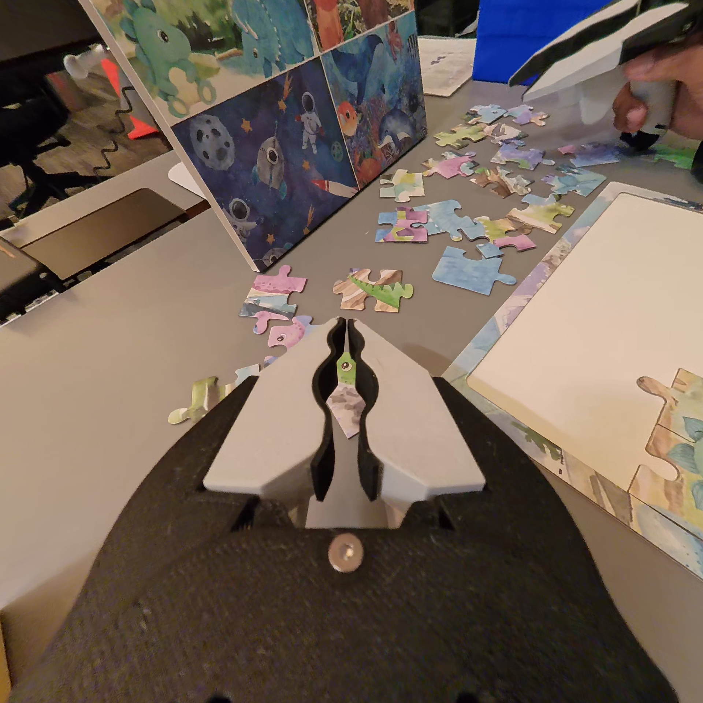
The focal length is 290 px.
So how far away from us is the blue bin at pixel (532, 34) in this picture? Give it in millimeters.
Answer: 398 mm
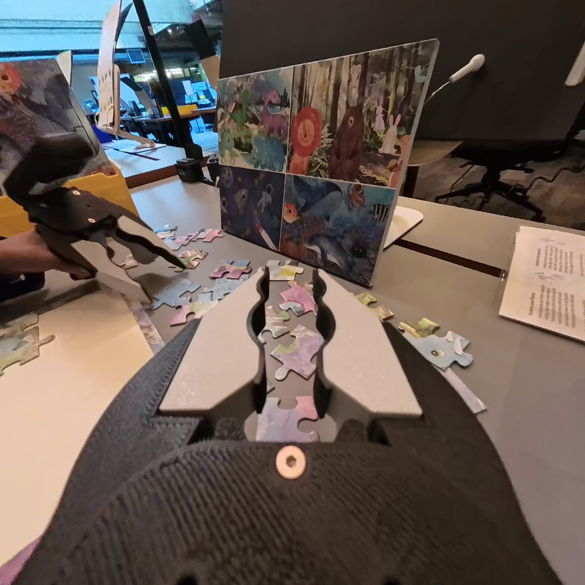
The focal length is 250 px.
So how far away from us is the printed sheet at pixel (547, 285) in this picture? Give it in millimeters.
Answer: 267 mm
